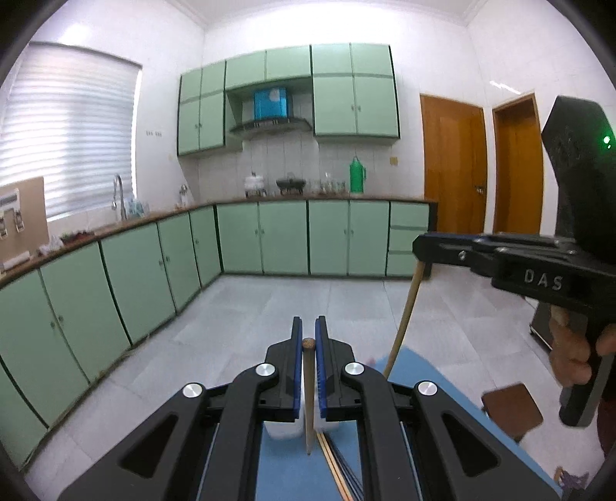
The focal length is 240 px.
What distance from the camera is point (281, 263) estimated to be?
89.89 inches

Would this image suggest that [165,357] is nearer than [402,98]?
Yes

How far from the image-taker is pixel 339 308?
175.1 centimetres

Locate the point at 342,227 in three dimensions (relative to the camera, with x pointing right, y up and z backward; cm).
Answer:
(30.9, 30.9, -206.2)

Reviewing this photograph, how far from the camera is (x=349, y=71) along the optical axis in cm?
163.4

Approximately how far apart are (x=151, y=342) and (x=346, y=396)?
5.546 feet

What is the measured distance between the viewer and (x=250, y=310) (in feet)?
5.689

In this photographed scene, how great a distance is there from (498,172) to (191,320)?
3.490 meters

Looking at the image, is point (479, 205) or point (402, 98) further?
point (479, 205)

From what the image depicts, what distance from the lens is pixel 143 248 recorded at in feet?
4.146

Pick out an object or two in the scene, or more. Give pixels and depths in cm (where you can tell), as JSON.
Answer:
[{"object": "brown stool", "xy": [511, 407]}, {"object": "wooden chopstick", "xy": [308, 395]}, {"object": "white utensil holder", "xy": [284, 429], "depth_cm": 31.2}]

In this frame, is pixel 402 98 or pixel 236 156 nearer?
pixel 402 98

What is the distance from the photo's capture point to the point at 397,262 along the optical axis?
2084mm

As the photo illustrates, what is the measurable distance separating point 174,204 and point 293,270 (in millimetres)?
1506

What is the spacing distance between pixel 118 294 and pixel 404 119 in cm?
297.9

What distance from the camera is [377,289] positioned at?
202.7 centimetres

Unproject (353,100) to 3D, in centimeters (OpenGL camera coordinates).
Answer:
(40.9, 146.1, -173.8)

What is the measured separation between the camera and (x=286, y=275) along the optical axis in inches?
93.24
